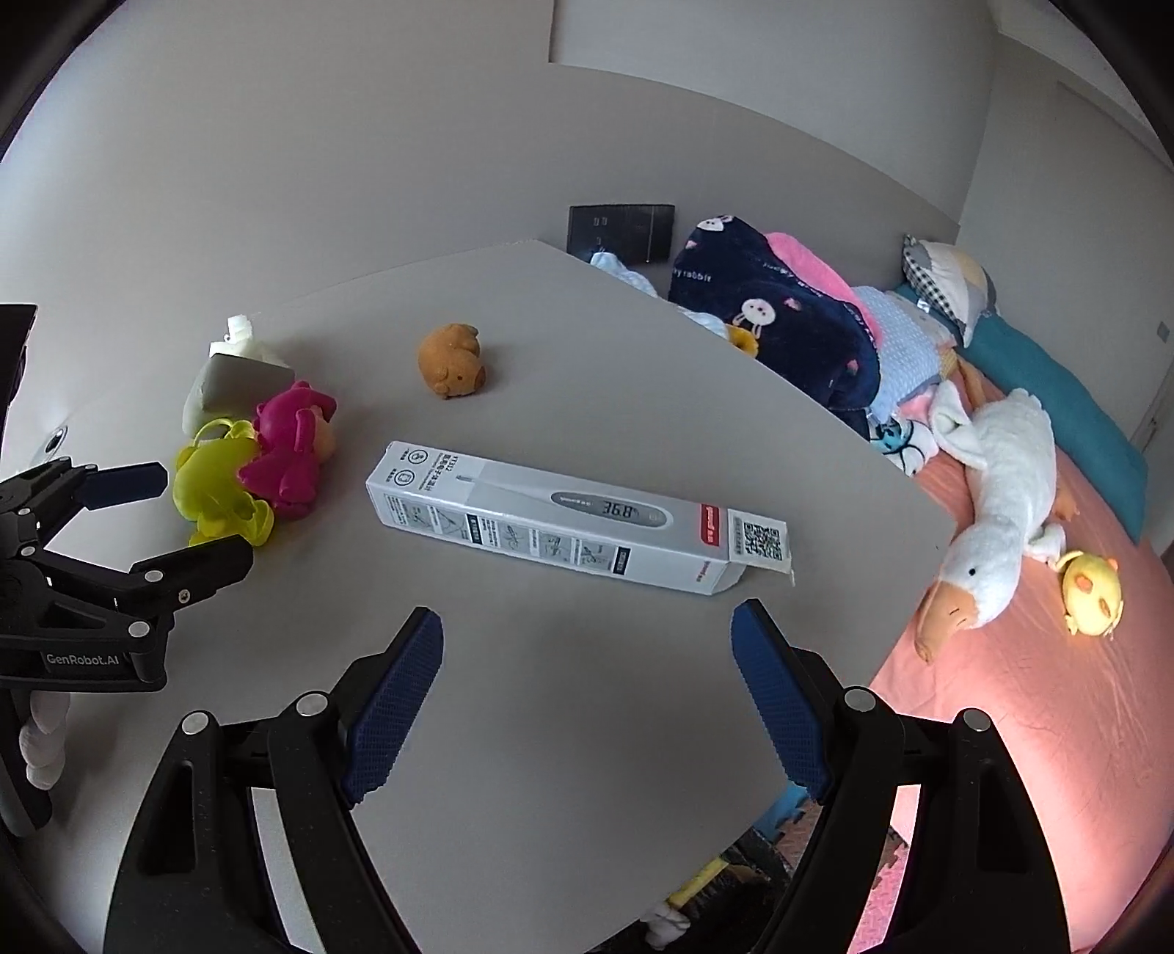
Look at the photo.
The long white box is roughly 0.034m across.
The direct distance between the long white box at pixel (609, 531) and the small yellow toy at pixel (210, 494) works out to 0.175m.
